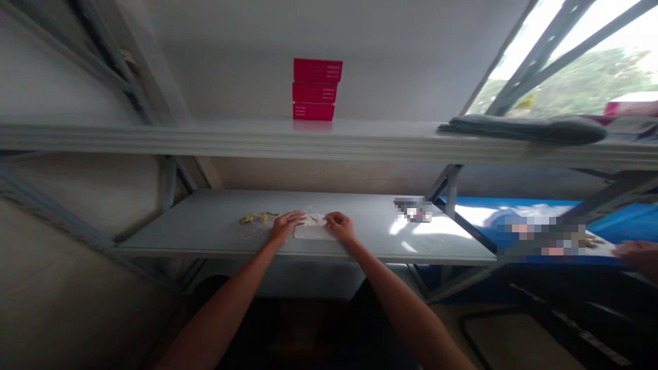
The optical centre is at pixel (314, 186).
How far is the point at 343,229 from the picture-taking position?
47.8 centimetres

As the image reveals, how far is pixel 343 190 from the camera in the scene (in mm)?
1117

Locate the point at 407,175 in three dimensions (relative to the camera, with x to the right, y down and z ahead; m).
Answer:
(0.595, -0.093, 1.051)

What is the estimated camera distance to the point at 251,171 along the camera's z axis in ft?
3.184

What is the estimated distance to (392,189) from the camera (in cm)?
109.0

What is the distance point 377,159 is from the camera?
0.262m

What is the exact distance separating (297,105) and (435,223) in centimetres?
112.9

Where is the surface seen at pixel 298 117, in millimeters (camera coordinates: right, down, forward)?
(-40, -239, 431)

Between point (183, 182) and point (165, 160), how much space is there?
140 mm

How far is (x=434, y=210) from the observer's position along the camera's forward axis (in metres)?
0.705

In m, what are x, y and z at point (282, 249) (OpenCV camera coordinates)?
(-0.099, 0.263, 0.508)

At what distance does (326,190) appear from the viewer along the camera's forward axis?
1.113 m

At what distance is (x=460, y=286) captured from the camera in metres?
0.587

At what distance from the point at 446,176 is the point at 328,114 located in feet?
2.102

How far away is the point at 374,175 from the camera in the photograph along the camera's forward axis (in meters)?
1.056
